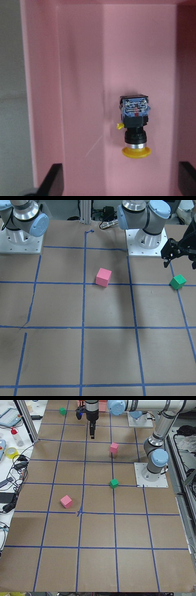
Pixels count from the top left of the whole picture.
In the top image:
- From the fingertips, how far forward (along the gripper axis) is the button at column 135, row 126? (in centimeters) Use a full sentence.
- Along the tool axis, the button at column 135, row 126 sits beyond the tool tip by 7.2 cm.
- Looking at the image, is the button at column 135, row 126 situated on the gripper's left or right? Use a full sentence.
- Aligning the TCP with the button at column 135, row 126 requires a shift to the right.
